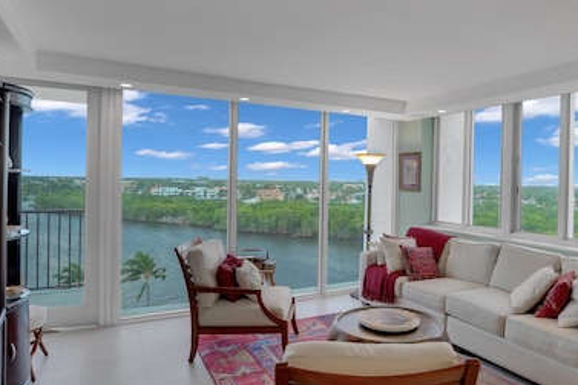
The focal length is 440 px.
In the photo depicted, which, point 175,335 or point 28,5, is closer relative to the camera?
point 28,5

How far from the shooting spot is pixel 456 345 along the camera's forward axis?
3.77 m

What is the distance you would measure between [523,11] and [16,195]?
149 inches

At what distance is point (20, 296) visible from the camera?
3189 millimetres

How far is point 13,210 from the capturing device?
361 cm

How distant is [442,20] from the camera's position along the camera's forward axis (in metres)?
2.66

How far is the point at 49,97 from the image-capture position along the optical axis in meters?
4.64

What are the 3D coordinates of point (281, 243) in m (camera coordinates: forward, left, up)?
(5.61, 0.06, -0.64)

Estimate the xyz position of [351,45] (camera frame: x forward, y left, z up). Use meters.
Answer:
(3.27, -0.50, 1.13)

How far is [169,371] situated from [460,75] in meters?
3.61

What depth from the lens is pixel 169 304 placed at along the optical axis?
507 cm

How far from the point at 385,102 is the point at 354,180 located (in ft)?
3.94

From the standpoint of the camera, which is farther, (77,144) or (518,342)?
(77,144)

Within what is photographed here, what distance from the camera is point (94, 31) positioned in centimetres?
328

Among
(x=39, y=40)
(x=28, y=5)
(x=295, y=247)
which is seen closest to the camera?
(x=28, y=5)

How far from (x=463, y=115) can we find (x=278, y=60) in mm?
2812

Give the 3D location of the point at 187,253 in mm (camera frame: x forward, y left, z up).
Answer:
(3756, 800, -499)

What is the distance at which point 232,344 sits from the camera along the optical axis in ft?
13.4

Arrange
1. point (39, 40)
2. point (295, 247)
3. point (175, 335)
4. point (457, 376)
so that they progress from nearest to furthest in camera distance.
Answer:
1. point (457, 376)
2. point (39, 40)
3. point (175, 335)
4. point (295, 247)

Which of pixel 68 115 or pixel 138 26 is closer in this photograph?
pixel 138 26

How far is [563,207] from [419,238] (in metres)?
1.59

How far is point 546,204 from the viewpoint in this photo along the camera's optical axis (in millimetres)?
4242

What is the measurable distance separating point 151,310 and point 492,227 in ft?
13.0
